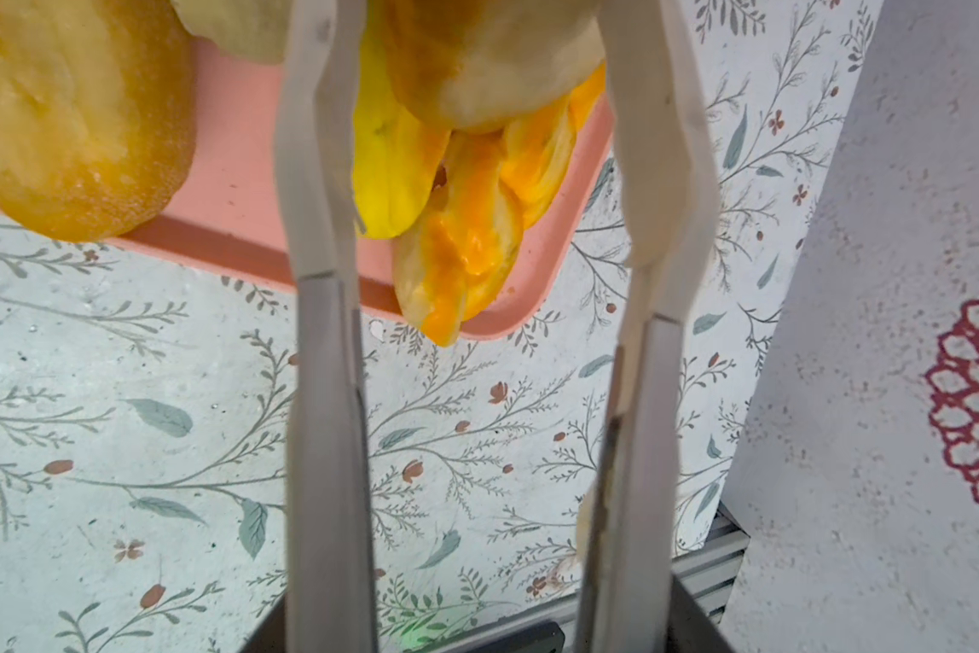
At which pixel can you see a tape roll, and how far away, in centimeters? This image doesn't seem to have a tape roll in it.
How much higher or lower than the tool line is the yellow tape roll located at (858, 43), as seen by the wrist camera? This image doesn't seem to have a yellow tape roll in it.
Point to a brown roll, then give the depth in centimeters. (500, 0), 13.2 cm
